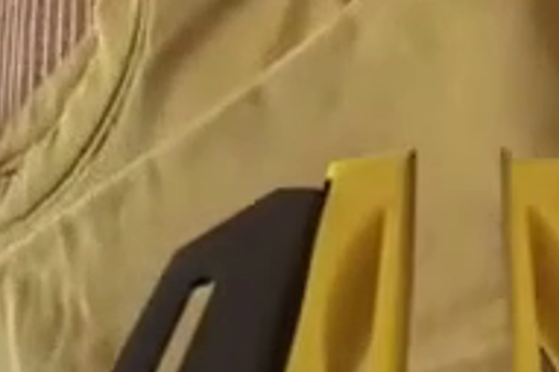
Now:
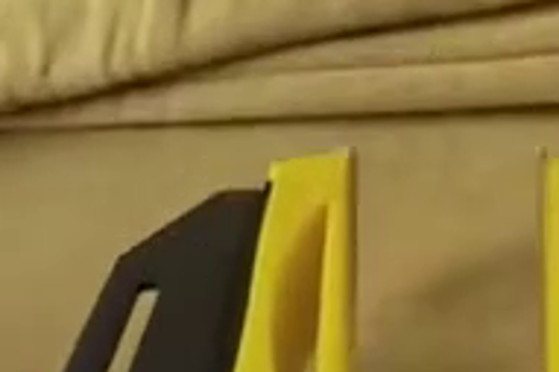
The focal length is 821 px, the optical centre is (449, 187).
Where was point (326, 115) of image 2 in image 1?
out of view
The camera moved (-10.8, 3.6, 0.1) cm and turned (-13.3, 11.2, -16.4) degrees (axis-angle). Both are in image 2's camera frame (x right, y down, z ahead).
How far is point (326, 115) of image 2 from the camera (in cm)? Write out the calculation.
In image 1: out of view, so can't triangulate
Depth: about 24.2 cm
